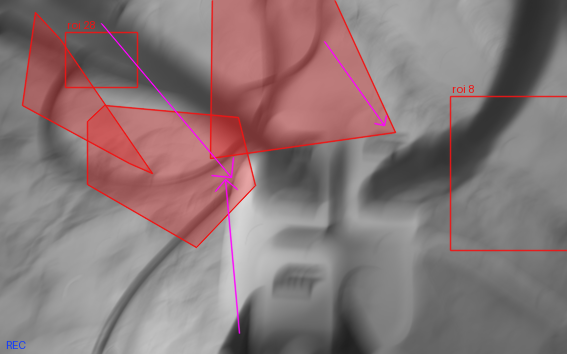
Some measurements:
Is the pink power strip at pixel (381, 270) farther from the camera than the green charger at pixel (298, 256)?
Yes.

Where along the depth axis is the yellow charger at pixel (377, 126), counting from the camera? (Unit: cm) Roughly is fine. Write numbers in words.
Eight centimetres.

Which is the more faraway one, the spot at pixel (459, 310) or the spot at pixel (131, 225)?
The spot at pixel (131, 225).

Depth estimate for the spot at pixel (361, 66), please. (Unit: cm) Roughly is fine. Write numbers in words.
Eighteen centimetres.

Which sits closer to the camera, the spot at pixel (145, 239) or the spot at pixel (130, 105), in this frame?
The spot at pixel (145, 239).

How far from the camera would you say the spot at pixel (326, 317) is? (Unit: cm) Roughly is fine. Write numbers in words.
Seven centimetres.

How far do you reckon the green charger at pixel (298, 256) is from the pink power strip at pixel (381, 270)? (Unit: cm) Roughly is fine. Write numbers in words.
Five centimetres.

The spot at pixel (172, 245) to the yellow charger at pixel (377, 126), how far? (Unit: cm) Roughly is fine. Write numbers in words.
Fourteen centimetres.

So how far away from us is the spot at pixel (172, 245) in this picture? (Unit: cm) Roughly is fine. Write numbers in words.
Fifteen centimetres.

